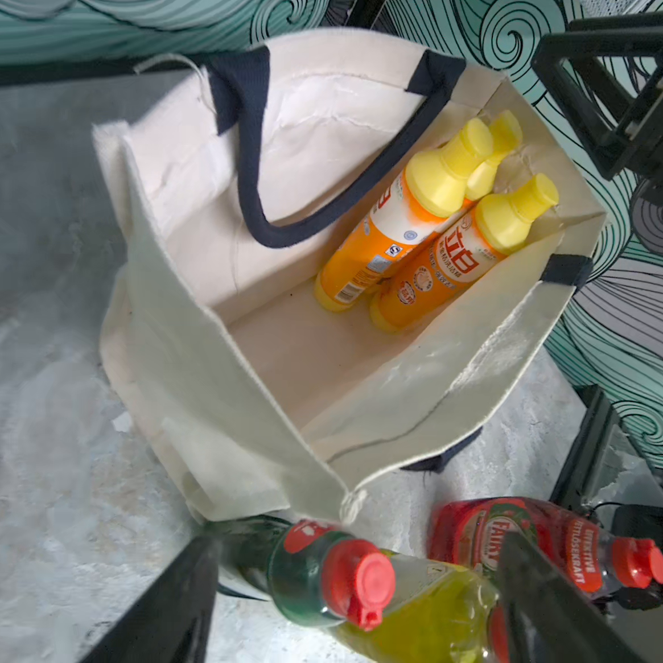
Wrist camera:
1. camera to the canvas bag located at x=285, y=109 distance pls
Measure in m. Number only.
0.218
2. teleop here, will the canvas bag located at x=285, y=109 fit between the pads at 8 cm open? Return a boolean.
false
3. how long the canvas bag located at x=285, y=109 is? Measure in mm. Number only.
407
